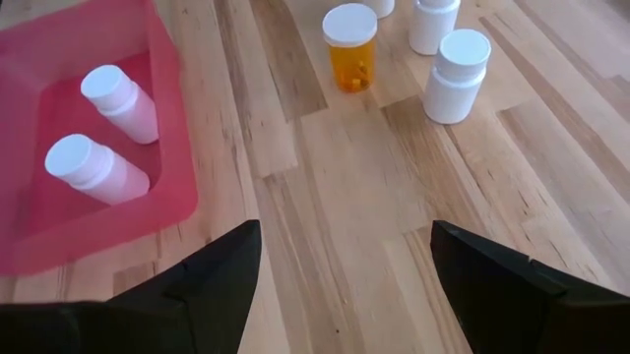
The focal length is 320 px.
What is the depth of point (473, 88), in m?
0.24
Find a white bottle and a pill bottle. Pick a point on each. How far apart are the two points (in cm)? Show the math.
White bottle: at (119, 97), depth ≈ 26.8 cm
Pill bottle: at (350, 21), depth ≈ 26.0 cm
Offset in the image plane ≈ 20.4 cm
Depth offset = 26.8 - 26.0 = 0.8 cm
Total distance = sqrt(offset in the image plane^2 + depth offset^2) = sqrt(20.4^2 + 0.8^2) = 20.4 cm
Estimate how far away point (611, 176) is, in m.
0.24
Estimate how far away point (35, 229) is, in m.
0.29
